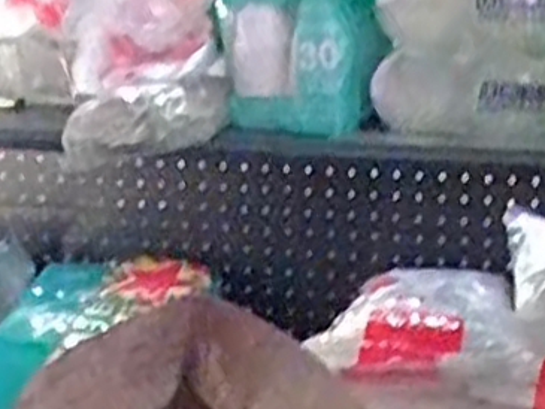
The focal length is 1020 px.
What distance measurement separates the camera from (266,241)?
1214mm

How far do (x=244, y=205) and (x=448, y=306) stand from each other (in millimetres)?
301

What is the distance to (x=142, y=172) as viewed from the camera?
1.181 metres

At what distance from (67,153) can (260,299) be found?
17.43 inches

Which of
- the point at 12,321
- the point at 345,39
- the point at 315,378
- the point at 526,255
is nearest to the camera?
the point at 315,378

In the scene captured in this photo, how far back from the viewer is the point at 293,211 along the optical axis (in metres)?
1.186

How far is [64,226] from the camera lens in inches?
53.10

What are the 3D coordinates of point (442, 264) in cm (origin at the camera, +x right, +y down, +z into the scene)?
(19.3, 6.9, 115.6)

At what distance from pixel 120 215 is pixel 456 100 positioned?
47.3cm

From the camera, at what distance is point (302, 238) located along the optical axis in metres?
1.199

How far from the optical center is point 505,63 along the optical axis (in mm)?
906

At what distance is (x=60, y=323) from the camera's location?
1.110 meters

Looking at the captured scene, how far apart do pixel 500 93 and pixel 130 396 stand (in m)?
0.378

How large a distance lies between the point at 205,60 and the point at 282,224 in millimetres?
306

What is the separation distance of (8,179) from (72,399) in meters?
0.565

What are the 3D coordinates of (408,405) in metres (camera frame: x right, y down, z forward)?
(0.122, 0.179, 0.919)

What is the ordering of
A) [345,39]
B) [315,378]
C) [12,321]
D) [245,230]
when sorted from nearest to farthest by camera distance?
[315,378], [345,39], [12,321], [245,230]

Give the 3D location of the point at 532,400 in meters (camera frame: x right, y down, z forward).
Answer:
(0.233, 0.176, 0.915)

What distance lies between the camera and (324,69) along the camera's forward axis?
0.850m

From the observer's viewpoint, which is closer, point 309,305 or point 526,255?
point 526,255

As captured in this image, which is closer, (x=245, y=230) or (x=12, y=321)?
(x=12, y=321)

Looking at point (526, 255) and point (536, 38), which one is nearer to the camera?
point (536, 38)

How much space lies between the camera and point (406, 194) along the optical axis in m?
1.136
